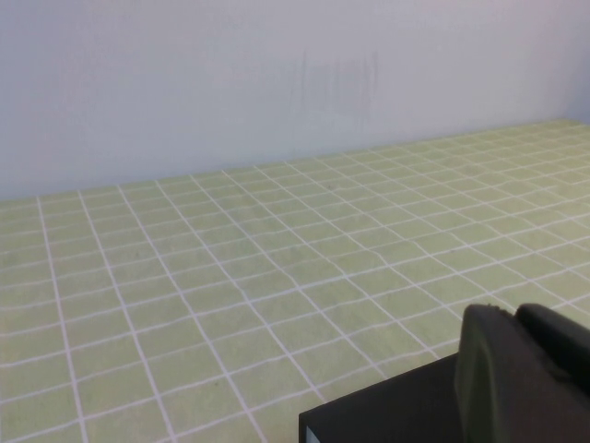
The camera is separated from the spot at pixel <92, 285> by 20.1 inches.
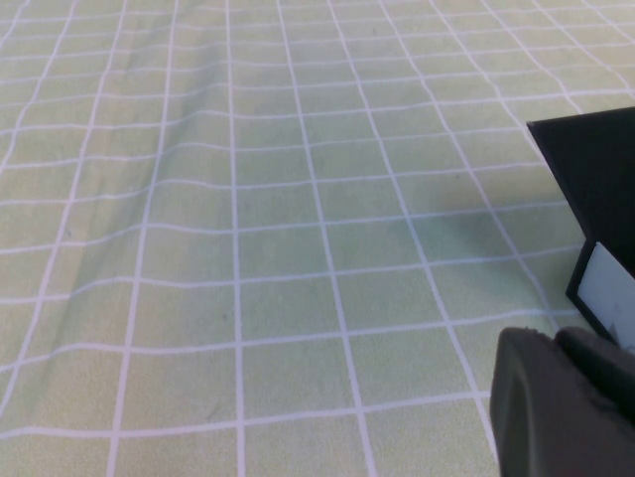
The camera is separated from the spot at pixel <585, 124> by 10.8 inches.
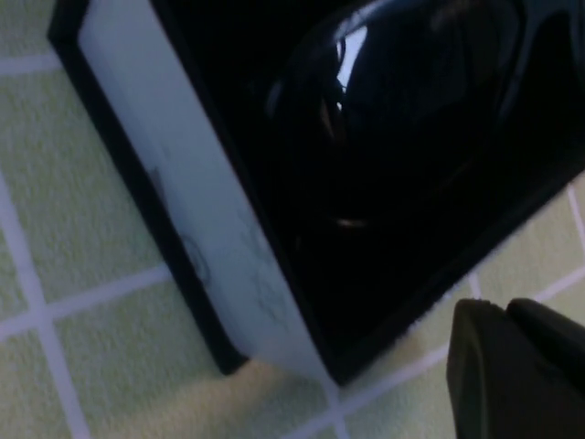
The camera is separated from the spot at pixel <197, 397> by 4.2 inches.
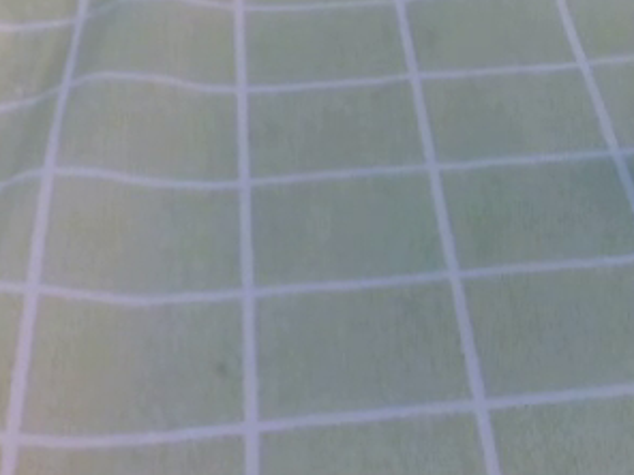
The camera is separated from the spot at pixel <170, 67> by 14.9 inches.
